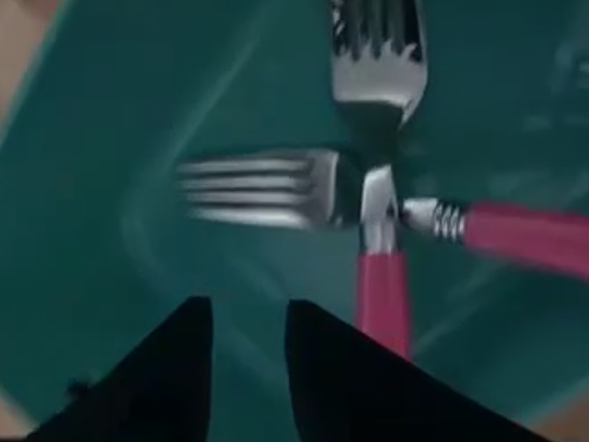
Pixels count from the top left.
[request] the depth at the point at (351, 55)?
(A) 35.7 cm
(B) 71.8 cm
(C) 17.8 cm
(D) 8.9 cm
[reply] (C)
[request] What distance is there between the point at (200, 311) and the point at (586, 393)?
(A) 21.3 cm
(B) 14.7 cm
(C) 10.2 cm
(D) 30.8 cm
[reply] (C)
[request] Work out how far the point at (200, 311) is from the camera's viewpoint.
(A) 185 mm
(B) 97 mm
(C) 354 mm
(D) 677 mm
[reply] (B)
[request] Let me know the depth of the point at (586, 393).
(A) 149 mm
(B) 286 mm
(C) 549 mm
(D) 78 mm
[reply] (A)
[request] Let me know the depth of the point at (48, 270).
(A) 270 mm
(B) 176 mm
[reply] (B)
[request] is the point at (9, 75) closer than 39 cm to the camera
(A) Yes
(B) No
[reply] (A)
